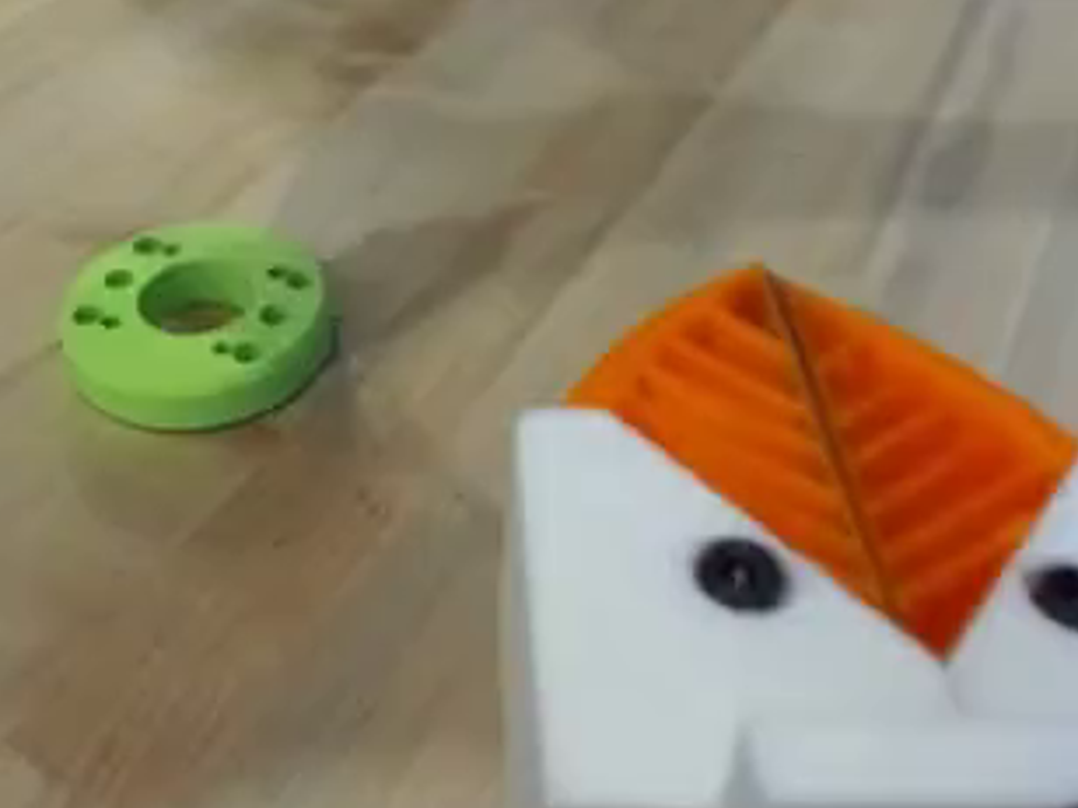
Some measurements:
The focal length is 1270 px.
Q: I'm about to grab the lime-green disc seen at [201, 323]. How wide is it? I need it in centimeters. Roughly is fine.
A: 9
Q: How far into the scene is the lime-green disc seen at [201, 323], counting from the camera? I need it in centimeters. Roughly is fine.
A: 44
